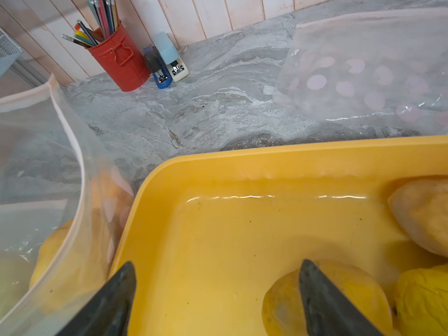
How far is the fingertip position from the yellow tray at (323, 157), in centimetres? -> roughly 16.9 cm
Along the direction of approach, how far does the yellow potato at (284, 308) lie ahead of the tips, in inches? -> roughly 1.4 in
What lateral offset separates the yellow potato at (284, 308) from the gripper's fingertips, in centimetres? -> right by 4.9 cm
